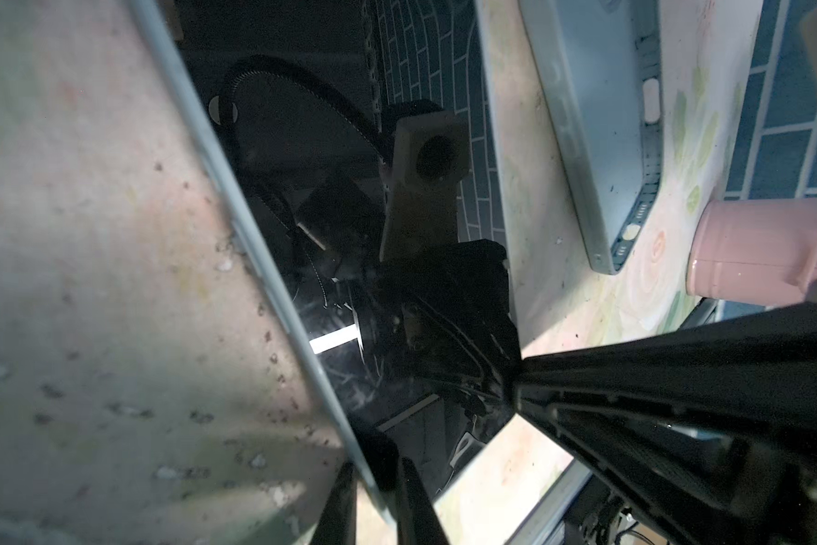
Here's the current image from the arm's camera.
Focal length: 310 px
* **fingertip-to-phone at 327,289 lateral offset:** left: 0.011 meters
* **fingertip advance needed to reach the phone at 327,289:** 0.008 meters
